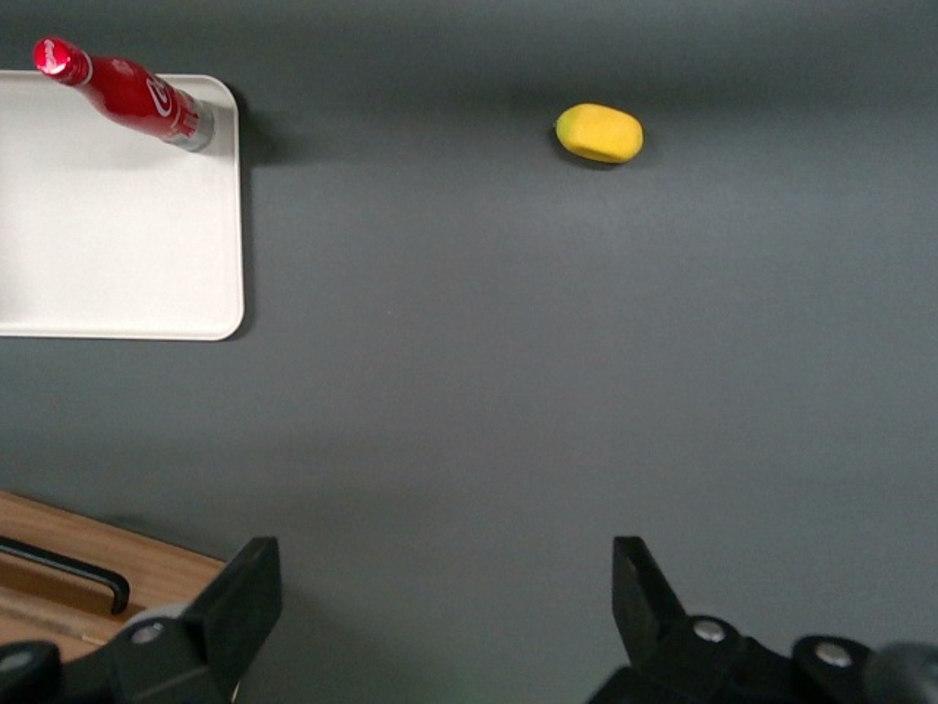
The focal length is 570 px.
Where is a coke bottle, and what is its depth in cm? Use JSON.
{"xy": [135, 99], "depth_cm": 45.7}
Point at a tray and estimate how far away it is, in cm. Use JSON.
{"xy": [122, 220], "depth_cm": 58.7}
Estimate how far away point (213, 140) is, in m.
0.577
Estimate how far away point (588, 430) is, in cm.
62.3
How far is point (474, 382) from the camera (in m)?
0.614
